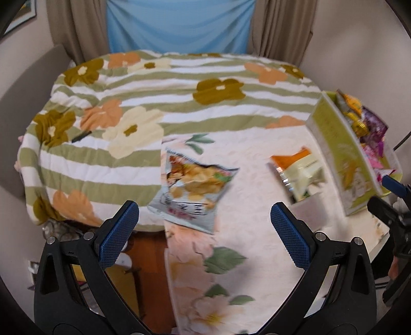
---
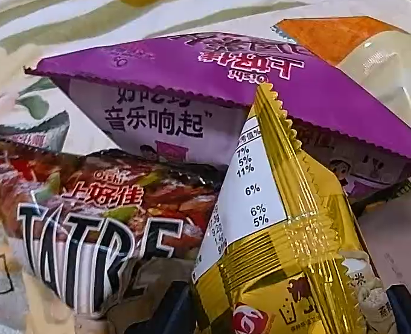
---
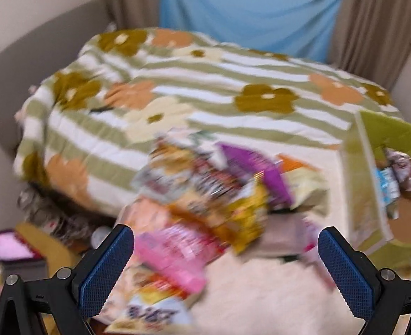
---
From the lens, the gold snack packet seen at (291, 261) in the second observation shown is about 8.5 centimeters away.
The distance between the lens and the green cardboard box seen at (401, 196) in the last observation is 35.7 centimeters.
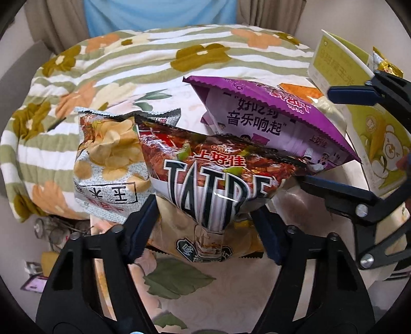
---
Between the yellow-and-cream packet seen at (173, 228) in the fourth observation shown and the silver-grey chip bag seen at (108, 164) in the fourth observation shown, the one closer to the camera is the yellow-and-cream packet.
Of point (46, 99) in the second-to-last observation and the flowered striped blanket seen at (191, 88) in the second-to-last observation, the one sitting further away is the flowered striped blanket seen at (191, 88) in the second-to-last observation.
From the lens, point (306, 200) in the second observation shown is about 9.2 centimeters away.
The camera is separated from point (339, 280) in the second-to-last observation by 7.7 centimeters.
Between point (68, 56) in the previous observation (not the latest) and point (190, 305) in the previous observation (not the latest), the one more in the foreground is point (190, 305) in the previous observation (not the latest).
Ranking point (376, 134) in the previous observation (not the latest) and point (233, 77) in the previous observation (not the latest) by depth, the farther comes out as point (233, 77) in the previous observation (not the latest).
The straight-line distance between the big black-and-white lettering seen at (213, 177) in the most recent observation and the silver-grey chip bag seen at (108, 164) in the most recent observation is 9.4 centimeters.
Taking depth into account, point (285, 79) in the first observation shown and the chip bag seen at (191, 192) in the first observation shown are 102.9 centimeters apart.
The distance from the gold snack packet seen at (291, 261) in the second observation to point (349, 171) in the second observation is 5.0 centimeters.
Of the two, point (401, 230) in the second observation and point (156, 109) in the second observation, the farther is point (401, 230) in the second observation.
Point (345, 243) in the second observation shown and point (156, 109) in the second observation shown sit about 7.2 centimeters from each other.
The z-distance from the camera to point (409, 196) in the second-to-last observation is 35.4 centimeters.
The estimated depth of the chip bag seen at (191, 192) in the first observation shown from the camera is 23.1 centimeters.
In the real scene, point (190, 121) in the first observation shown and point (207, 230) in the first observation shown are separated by 48.4 centimeters, point to point.
